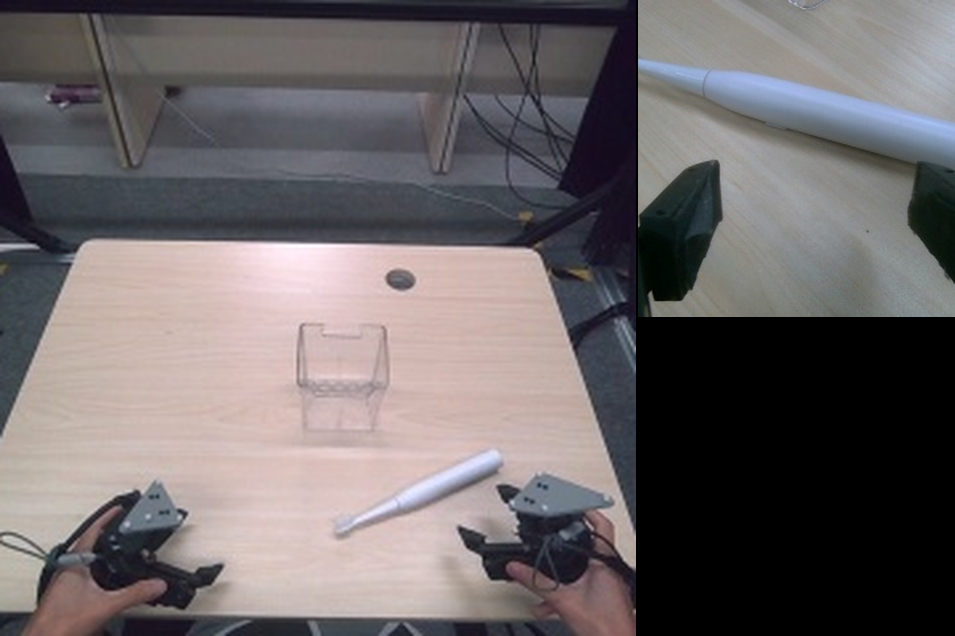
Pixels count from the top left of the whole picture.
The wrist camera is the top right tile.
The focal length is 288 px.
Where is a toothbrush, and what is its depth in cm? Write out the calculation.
Location: (820, 115)
Edges: (780, 127), (792, 82)
Size in pixels = √((792 - 780)² + (127 - 82)²) = 47 px
Actual size ≈ 2.5 cm
Distance from the camera = focal length · actual size / size in pixels = 288 · 2.5 / 47 = 15.3 cm
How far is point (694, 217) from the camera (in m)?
0.073
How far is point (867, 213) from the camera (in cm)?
14.2
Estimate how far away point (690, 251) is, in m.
0.071
